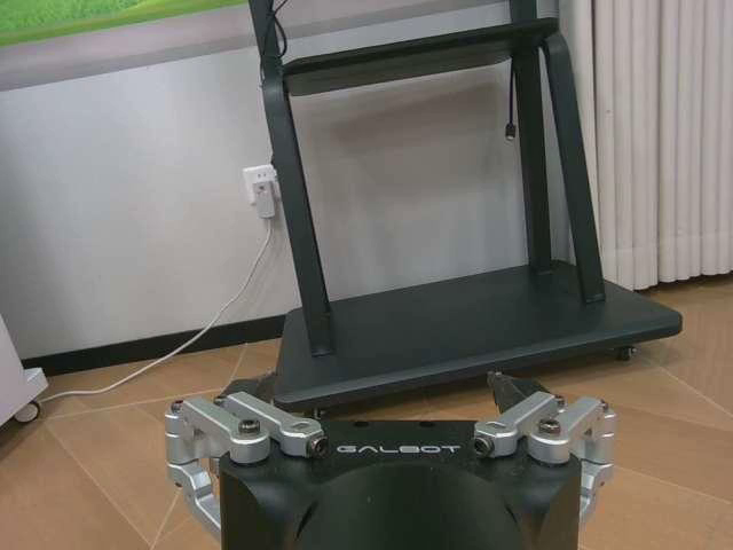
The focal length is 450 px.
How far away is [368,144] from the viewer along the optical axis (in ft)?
3.463

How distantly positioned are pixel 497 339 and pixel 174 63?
2.950 ft

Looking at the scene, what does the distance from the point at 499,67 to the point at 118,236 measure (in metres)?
0.991

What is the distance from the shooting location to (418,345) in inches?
31.61

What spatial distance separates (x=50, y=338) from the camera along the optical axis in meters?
1.152

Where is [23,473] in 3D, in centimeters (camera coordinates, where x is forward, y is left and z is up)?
(76.4, 57.9, -33.9)

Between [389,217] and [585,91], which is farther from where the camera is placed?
[389,217]

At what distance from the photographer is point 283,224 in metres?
1.090

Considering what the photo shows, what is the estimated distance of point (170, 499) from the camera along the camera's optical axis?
2.117 ft

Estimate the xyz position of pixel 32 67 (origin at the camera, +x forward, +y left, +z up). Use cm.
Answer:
(97.7, 72.0, 46.1)

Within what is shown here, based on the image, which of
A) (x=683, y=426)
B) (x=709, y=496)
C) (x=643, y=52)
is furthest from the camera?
(x=643, y=52)

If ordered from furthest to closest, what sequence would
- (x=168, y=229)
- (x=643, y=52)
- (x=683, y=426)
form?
(x=168, y=229) > (x=643, y=52) > (x=683, y=426)

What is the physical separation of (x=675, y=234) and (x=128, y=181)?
4.118ft

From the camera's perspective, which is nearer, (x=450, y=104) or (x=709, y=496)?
(x=709, y=496)

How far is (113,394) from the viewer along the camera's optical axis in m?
1.005

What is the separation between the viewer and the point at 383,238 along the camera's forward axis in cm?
111.8

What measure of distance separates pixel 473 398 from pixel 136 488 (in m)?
0.555

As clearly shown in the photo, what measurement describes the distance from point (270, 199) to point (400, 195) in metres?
0.310

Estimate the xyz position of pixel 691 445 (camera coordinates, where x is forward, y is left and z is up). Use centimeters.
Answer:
(58.2, -43.4, -22.1)

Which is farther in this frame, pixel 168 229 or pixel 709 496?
pixel 168 229

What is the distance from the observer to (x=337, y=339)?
2.894ft

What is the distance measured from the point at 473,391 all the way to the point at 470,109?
65.1 centimetres

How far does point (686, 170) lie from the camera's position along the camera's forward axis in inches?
37.45
